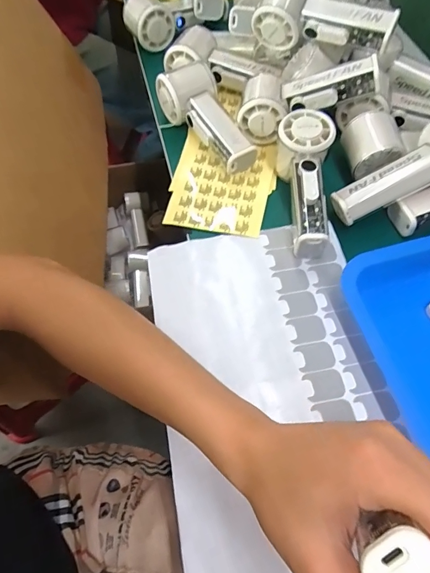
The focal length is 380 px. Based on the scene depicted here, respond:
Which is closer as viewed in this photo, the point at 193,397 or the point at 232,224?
the point at 193,397

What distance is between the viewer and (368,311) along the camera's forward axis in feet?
1.15

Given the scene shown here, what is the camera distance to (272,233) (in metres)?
0.41

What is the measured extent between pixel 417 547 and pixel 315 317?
226 millimetres

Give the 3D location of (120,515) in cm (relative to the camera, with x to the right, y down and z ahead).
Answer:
(-9.6, 23.2, 38.2)

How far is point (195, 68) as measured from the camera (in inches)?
18.31

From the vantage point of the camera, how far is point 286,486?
181mm

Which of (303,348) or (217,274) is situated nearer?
(303,348)

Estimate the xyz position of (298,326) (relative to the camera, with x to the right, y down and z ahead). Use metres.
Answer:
(0.077, 0.037, 0.352)

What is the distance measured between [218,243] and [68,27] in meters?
0.95

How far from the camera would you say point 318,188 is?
1.244 feet

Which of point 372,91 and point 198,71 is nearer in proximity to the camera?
point 372,91

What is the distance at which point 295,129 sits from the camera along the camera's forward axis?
15.63 inches

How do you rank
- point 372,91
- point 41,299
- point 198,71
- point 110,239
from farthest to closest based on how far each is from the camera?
point 110,239 → point 198,71 → point 372,91 → point 41,299

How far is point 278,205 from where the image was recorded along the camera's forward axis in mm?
425

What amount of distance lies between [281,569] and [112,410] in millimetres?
781

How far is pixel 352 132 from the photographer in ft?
1.37

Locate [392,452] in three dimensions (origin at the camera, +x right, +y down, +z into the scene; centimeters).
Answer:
(7.8, 7.3, 16.6)

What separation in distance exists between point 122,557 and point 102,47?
1076mm

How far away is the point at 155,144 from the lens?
1.13 metres

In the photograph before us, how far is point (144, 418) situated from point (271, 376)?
74.5 centimetres

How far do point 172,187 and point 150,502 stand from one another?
0.34 m

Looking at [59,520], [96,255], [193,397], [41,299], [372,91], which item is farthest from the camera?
[96,255]
